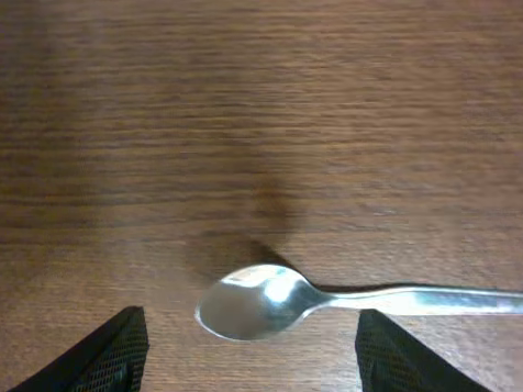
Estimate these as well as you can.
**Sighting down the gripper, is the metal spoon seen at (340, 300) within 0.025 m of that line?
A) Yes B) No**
B

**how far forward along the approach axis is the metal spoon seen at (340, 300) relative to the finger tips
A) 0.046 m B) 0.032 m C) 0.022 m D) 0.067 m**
B

